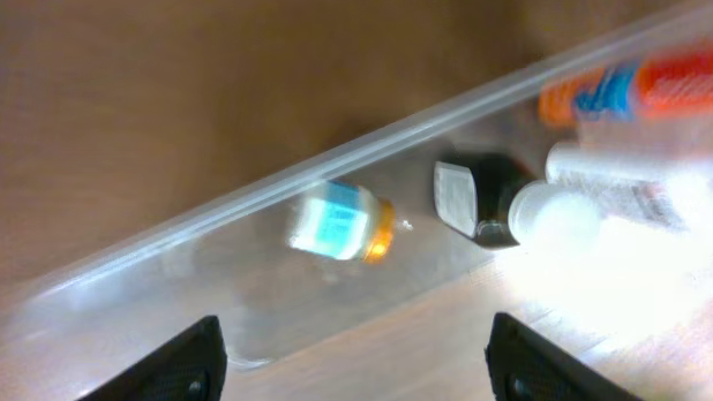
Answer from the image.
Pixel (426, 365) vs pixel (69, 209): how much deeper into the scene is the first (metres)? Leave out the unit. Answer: 0.054
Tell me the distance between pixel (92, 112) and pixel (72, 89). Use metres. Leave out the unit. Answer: 0.016
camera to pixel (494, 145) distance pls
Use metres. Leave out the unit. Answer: 0.265
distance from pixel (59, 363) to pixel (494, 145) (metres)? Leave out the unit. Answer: 0.321
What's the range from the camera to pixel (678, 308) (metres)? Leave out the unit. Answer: 0.313
